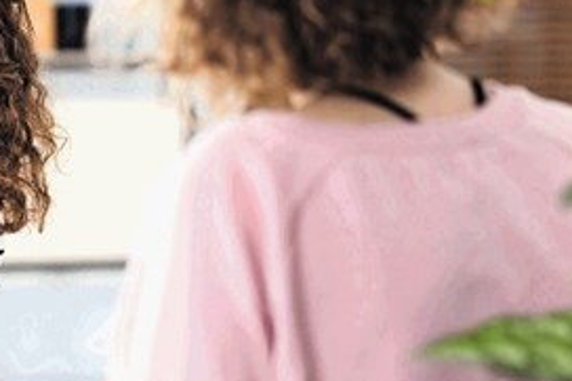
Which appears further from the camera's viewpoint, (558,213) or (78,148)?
(78,148)

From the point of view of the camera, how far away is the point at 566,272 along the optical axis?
1579mm

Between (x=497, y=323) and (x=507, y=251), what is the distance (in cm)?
30

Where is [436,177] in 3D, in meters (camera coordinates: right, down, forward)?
(0.10, -0.01, 1.55)

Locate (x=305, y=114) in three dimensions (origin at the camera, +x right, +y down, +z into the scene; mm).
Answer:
(13, -51, 1572)

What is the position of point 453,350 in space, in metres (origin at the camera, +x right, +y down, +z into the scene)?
(0.09, 0.08, 1.23)

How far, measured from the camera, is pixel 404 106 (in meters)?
1.60

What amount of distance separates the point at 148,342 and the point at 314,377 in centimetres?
11

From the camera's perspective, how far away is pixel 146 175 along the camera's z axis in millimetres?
5735

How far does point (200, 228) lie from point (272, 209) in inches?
2.0

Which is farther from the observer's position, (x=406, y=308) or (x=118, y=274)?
(x=118, y=274)

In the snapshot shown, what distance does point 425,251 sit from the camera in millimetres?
1529

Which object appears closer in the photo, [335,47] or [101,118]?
[335,47]

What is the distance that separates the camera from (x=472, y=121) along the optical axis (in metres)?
1.59

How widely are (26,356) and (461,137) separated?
439 centimetres

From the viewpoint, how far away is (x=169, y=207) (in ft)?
5.04

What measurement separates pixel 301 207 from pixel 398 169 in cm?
7

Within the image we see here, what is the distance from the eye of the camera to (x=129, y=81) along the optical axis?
19.5ft

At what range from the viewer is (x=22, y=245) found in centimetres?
569

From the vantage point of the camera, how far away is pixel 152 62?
1.66 m

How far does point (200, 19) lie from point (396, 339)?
252 millimetres
